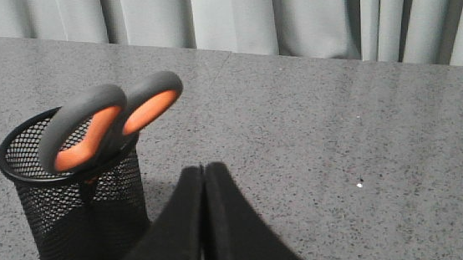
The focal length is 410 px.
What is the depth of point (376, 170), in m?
0.364
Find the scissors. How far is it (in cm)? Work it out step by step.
Pixel: (119, 114)
Edges: (43, 167), (161, 71)
Span in pixels = sqrt((161 - 43)^2 + (167 - 71)^2) = 152 px
True span: about 7.4 cm
Depth = focal length * true span / span in pixels = 410 * 7.4 / 152 = 20.0 cm
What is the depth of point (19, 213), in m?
0.345
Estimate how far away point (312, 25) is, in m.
0.598
